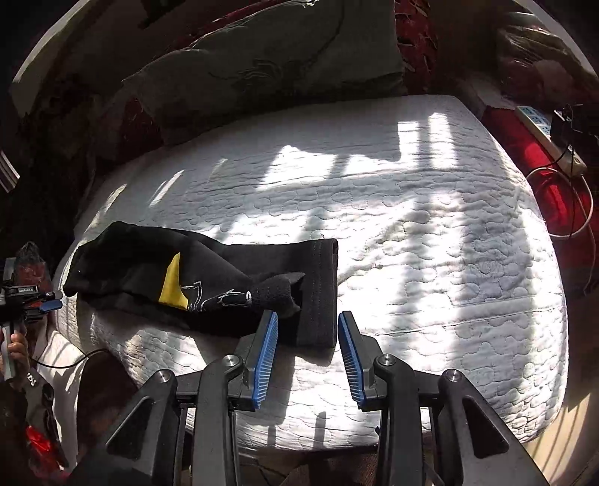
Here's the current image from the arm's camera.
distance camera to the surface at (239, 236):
26 centimeters.
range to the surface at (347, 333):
9 centimeters.
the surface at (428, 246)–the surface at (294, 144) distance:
25 centimeters.
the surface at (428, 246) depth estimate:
20 centimeters.
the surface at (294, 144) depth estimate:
33 centimeters.
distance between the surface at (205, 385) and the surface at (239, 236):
21 centimeters.
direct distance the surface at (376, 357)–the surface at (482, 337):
14 centimeters.
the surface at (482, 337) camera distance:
14 centimeters.
